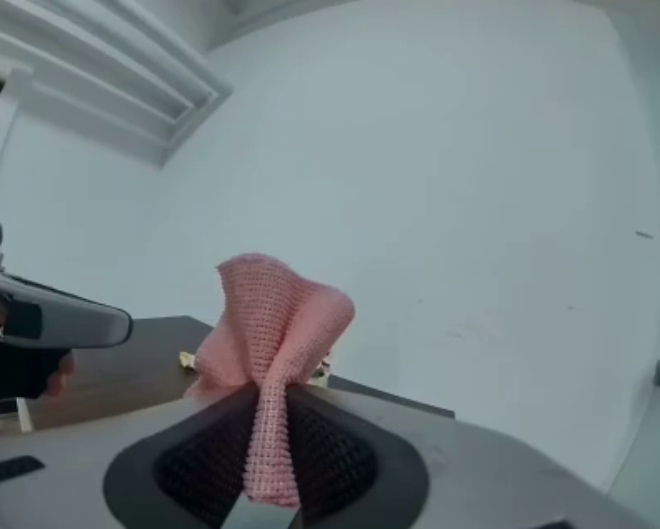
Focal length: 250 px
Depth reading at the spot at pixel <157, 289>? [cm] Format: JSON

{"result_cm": 127.7}

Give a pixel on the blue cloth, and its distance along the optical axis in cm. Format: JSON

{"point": null, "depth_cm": null}

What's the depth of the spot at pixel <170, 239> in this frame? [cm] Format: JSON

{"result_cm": 128.3}

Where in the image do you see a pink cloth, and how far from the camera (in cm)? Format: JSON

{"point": [274, 327], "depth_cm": 11.6}

